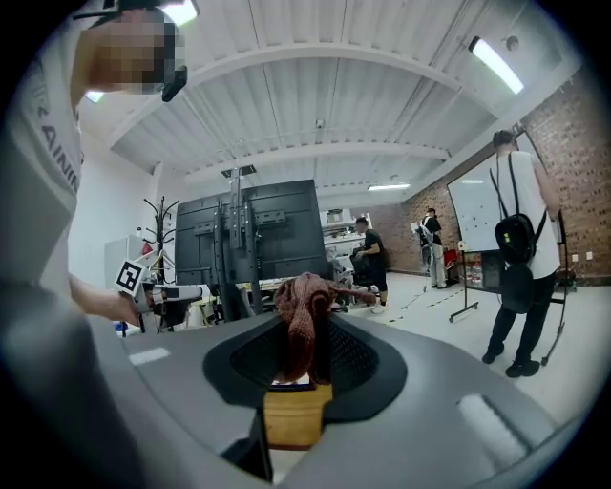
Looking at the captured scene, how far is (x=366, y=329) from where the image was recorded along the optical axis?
69 millimetres

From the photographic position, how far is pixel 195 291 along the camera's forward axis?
258mm

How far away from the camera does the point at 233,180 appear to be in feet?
3.01

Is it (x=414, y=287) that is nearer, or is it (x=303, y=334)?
(x=303, y=334)

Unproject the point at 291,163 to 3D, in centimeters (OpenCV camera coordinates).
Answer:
(-29.9, -156.1, 262.7)

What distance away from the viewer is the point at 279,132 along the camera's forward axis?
1.81 meters

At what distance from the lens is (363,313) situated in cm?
222.9

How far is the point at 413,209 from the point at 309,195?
4166 millimetres

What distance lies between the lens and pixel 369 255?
238.3 cm

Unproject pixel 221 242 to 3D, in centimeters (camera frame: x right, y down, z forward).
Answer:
(-54.1, -0.5, 83.1)

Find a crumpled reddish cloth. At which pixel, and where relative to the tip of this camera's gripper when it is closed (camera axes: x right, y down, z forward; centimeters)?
(304, 307), offset (0.5, -0.8, -1.1)

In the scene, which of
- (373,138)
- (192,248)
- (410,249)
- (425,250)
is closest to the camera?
(192,248)

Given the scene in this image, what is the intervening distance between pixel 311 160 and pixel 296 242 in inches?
90.84

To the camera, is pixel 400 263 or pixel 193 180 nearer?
pixel 193 180

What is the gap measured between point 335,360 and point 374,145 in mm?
2981

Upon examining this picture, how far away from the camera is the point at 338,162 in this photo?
2739 millimetres

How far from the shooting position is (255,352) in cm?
6.4

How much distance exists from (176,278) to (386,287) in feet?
9.19
